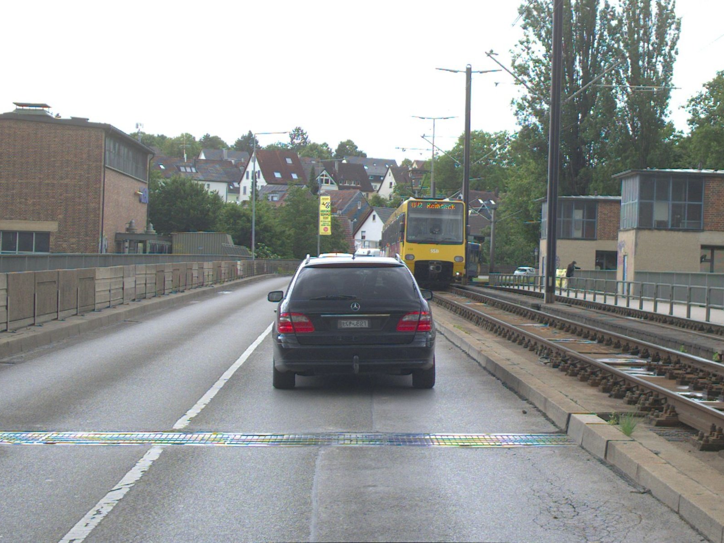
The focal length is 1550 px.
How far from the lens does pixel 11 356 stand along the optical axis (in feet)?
68.8

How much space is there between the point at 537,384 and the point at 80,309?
14.8m

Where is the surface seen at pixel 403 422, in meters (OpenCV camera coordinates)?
(0.37, 1.33, 13.72)

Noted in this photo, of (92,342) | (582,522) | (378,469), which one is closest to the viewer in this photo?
(582,522)

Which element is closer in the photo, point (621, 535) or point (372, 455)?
point (621, 535)

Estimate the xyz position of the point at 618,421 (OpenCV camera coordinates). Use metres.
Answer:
(2.16, 1.26, 13.02)

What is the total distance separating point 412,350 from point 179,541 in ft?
26.2

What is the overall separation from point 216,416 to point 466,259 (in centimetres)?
4848

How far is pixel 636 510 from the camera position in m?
8.87

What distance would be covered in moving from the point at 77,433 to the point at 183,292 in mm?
33841

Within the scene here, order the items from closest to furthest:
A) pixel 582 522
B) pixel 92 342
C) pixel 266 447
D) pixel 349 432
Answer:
1. pixel 582 522
2. pixel 266 447
3. pixel 349 432
4. pixel 92 342

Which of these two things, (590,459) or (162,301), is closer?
(590,459)

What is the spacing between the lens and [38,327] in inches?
967

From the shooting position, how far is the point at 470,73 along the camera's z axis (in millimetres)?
66947

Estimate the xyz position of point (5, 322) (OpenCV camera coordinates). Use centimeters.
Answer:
(-522, 74, 2278)

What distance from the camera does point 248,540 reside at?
26.4 ft

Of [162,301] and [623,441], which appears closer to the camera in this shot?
[623,441]

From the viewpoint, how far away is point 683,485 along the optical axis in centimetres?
893

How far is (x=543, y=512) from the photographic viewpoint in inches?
357

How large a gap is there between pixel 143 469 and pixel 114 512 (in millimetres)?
1692

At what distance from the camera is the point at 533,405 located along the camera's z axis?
15.2 meters

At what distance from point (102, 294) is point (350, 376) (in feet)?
54.0

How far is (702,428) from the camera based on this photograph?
42.5 feet
